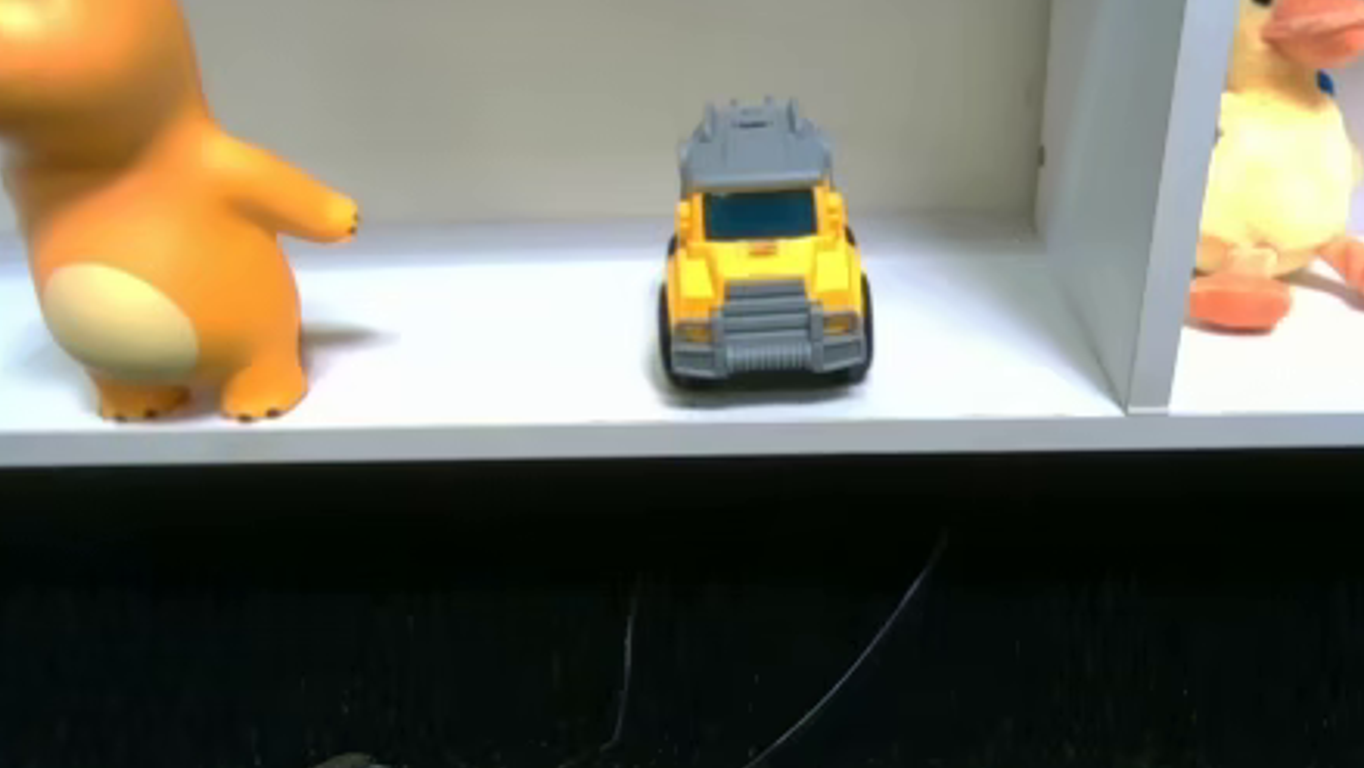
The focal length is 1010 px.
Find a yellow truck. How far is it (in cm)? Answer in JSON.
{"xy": [768, 315], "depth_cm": 28.2}
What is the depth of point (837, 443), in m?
0.299
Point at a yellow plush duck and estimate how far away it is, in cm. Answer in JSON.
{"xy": [1287, 169], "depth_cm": 33.4}
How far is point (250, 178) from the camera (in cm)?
29.0
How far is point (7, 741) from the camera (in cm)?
32.8
